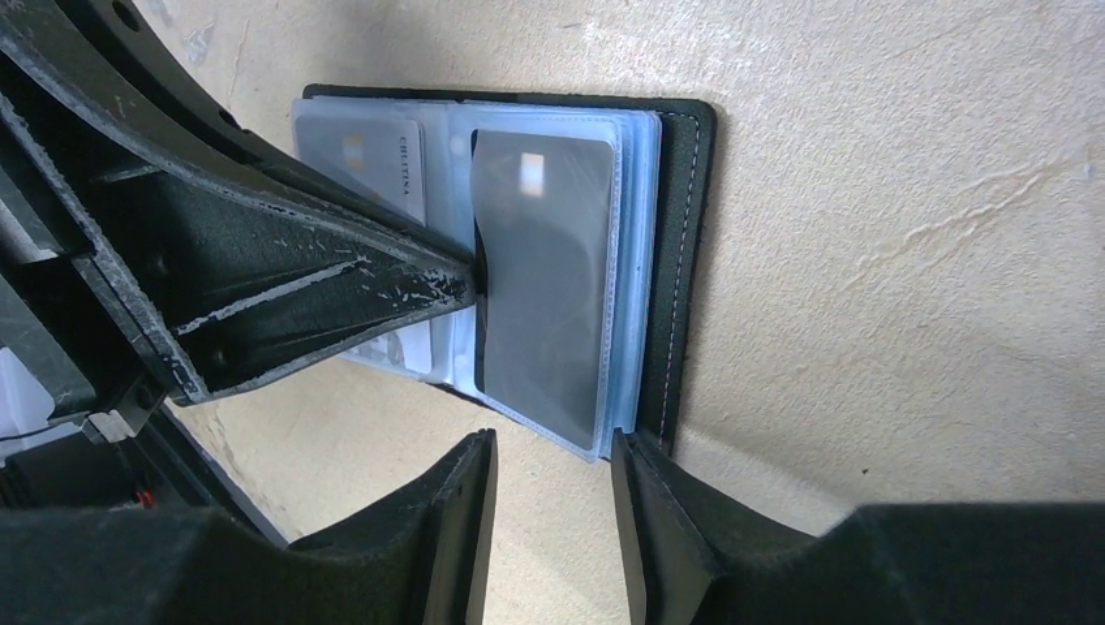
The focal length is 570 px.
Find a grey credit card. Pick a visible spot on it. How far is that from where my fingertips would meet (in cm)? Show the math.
Where the fingertips would meet: at (553, 458), depth ≈ 14.6 cm
Grey credit card: at (542, 176), depth ≈ 15.2 cm
Forward = object depth - fingertip depth = 15.2 - 14.6 = 0.6 cm
Right of the fingertips ≈ -0.3 cm
Down from the fingertips ≈ -7.4 cm
Distance = √(forward² + right² + down²) = √(0.6² + (-0.3)² + (-7.4)²) = 7.4 cm
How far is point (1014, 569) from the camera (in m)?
0.032
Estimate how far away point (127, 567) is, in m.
0.032
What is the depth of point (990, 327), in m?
0.114
